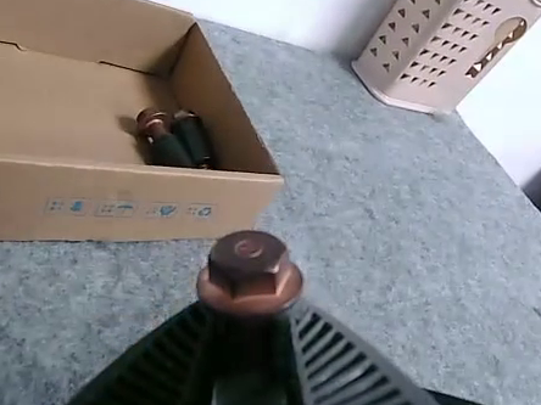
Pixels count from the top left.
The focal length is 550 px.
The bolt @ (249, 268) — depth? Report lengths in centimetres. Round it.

12 centimetres.

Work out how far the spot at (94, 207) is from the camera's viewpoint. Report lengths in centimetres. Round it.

24 centimetres.

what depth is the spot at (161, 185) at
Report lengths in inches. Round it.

10 inches.

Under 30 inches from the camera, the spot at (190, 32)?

Yes.

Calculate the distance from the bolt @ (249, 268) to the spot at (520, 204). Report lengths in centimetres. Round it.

56 centimetres.

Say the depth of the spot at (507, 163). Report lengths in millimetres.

888 millimetres.

